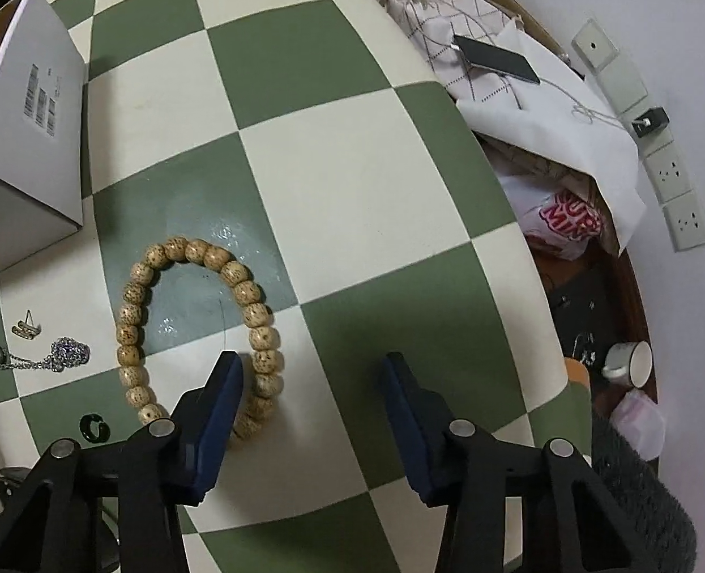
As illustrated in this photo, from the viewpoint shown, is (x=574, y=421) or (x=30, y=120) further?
(x=574, y=421)

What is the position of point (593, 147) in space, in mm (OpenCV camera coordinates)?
(338, -181, 366)

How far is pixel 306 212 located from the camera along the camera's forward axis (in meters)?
0.130

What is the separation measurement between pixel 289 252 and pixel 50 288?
11.2cm

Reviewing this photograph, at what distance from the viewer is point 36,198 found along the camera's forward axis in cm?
8.4

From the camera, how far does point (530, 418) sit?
0.429ft

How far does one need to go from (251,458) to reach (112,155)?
5.68 inches

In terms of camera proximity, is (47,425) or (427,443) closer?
(427,443)

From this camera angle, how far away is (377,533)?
0.118 meters

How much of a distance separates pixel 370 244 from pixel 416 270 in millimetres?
20

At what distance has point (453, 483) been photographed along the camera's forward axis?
6.7cm

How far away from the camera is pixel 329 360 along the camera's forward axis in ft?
0.408

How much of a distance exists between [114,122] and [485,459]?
195 millimetres

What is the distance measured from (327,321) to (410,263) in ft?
0.126

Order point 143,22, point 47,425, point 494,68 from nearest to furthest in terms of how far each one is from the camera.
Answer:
point 47,425, point 143,22, point 494,68

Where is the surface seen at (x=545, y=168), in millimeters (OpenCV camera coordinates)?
(285, -164, 431)

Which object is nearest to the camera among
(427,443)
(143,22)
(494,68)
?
(427,443)

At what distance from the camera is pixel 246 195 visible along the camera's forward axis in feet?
0.422

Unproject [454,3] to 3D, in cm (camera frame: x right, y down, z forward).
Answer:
(20.3, -49.9, 45.4)

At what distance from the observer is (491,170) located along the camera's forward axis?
144mm

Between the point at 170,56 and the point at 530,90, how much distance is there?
20.04 inches

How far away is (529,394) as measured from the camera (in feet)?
0.433
